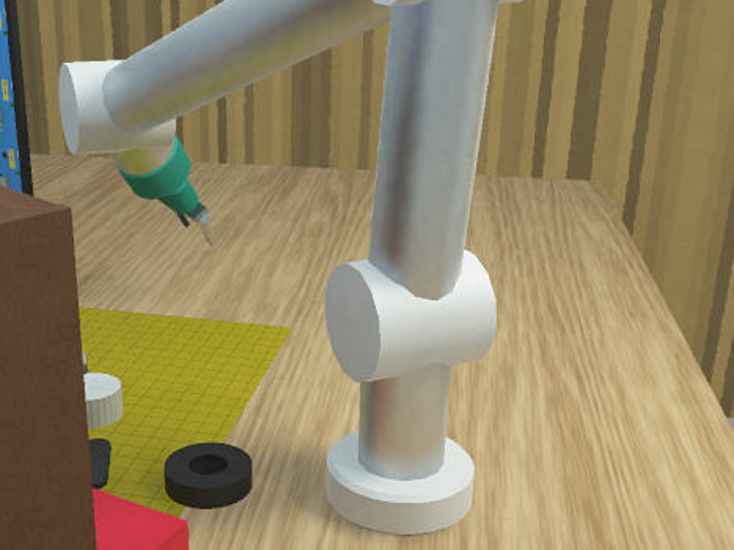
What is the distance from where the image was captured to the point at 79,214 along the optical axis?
1502mm

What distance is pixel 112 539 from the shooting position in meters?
0.646

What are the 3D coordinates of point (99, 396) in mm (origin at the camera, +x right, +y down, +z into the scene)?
(-241, 110, 854)

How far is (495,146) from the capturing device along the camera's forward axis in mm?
2869

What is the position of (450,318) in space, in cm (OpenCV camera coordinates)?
(5.9, 3.1, 69.3)

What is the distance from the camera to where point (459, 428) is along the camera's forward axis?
0.892 metres

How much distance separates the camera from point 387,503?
716 mm

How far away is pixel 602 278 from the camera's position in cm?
129.7

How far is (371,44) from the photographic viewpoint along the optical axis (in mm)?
2906

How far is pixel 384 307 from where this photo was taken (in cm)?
67.0

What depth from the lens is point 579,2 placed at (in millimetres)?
2670

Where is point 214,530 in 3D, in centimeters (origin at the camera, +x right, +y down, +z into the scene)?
(-11.5, 19.4, 72.2)
